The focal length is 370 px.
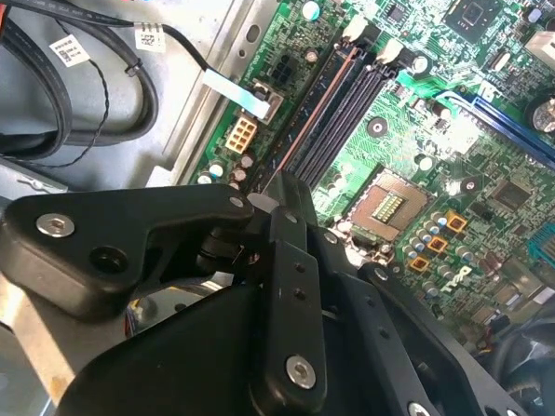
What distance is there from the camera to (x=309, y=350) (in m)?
0.068

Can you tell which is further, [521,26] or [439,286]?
[439,286]

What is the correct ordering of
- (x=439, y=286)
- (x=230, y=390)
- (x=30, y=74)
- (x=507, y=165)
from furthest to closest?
(x=439, y=286)
(x=507, y=165)
(x=30, y=74)
(x=230, y=390)

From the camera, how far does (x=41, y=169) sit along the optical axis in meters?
0.224

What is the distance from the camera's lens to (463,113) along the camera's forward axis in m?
0.208

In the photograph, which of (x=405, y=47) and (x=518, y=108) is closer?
(x=405, y=47)

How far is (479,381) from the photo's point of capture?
0.280 feet

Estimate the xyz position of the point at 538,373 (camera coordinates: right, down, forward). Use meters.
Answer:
(0.145, 0.092, 0.205)

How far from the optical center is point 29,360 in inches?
2.56

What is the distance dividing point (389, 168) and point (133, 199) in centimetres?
17.1

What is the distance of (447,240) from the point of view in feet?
0.820

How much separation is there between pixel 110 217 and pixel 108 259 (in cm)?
1.1

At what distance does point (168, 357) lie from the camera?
62mm

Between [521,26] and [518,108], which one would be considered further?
[518,108]

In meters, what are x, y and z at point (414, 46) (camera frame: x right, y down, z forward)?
(0.072, -0.084, 0.191)

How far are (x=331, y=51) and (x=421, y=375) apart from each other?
0.496ft

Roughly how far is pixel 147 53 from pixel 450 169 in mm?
189

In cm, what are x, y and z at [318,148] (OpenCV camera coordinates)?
(2.3, -3.4, 21.0)

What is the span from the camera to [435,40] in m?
0.190

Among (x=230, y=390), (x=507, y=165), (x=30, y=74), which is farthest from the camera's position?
(x=507, y=165)

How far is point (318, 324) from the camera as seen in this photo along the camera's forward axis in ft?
0.248

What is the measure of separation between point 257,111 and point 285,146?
0.88 inches

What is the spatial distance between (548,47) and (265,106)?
0.144m
